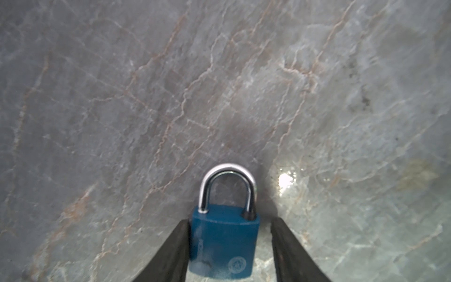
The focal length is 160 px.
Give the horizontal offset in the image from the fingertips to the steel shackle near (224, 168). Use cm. 0.1 cm to the left
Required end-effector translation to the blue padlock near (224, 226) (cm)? 0.1 cm to the left / 1.2 cm up / 0.7 cm back
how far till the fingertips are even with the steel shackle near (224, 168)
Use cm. approximately 1.0 cm
